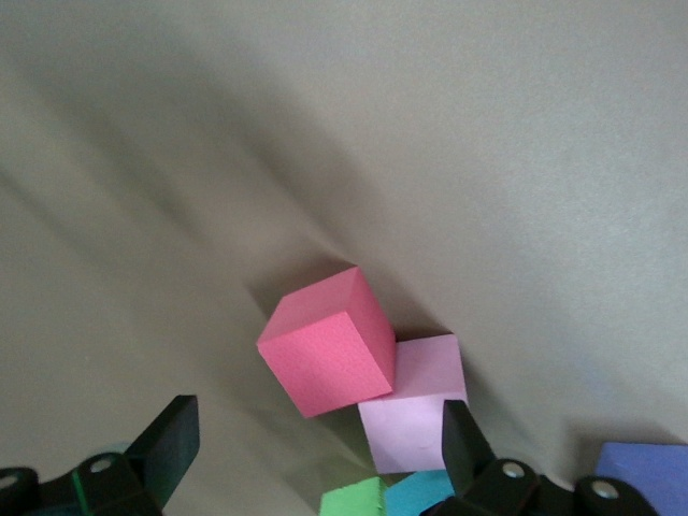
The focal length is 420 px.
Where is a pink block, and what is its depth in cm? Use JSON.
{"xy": [326, 343], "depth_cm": 23.6}
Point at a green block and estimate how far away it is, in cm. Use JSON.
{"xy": [361, 499], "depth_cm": 34.2}
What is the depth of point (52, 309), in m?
0.328
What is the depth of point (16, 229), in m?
0.304
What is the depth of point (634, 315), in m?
0.267
